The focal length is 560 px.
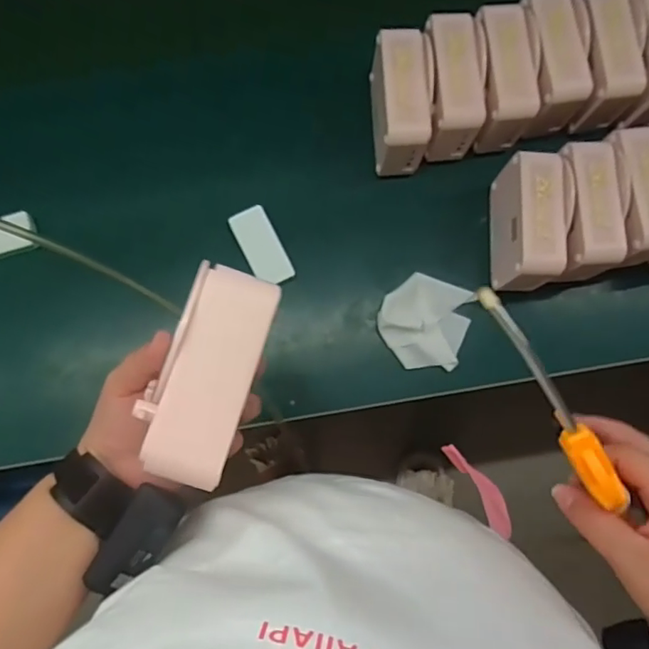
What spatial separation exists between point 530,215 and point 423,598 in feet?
1.300

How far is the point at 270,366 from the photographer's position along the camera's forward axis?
61.3cm

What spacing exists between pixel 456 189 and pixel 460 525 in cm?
40.6

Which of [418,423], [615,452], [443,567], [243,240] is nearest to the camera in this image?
[443,567]

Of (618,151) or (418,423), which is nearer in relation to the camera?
(618,151)

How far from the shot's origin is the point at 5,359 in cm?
95.8

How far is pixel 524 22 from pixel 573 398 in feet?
4.325

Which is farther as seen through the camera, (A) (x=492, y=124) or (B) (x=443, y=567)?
(A) (x=492, y=124)

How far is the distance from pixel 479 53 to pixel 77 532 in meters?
0.557

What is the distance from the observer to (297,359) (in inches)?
24.24

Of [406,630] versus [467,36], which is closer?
[406,630]

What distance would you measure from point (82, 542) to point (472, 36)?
22.44 inches

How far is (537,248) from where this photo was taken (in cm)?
53.3

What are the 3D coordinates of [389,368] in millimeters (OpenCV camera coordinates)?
(72, 48, 619)

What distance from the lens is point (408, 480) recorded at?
4.071ft

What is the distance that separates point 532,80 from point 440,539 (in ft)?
1.538

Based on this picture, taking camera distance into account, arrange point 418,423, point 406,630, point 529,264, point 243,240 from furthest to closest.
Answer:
point 418,423 > point 243,240 > point 529,264 > point 406,630

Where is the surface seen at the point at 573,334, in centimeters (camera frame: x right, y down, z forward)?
(28.4, 1.1, 64.2)

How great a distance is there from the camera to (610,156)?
21.81 inches

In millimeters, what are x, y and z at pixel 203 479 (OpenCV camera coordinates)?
(-67, 87, 313)

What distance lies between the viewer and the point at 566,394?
166.7 cm

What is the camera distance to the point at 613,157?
554mm

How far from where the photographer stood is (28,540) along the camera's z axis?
35.1 cm
